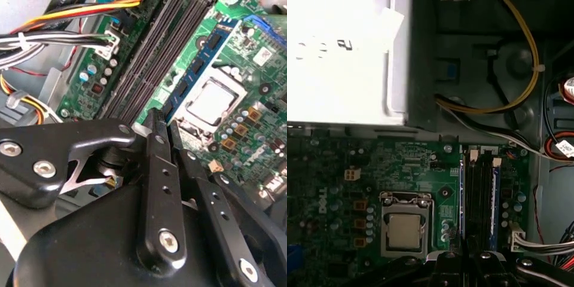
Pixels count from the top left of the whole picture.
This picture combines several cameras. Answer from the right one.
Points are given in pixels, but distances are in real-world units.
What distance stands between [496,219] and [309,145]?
194 mm

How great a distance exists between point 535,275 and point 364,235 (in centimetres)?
18.6

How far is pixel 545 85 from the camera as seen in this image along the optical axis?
22.2cm

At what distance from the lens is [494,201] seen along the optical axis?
20.7cm

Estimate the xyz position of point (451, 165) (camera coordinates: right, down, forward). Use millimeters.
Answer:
(21, 21, 229)

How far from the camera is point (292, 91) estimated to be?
3.65 inches

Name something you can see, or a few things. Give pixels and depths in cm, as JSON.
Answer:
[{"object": "CPU socket", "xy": [404, 229], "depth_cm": 23.0}]

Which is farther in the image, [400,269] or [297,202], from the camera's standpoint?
[297,202]

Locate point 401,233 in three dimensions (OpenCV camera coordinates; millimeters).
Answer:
(-28, 87, 230)

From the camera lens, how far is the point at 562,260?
0.575ft

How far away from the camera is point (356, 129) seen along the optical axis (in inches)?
9.55

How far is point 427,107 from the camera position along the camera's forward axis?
15.6 centimetres

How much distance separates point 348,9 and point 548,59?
7.82 inches

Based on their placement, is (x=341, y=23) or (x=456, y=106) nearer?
(x=341, y=23)

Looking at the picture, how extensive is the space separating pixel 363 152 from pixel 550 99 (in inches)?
7.48

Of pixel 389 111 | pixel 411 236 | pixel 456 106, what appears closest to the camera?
pixel 389 111

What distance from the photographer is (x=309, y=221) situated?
24.3 centimetres

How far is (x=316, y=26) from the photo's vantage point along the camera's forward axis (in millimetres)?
91
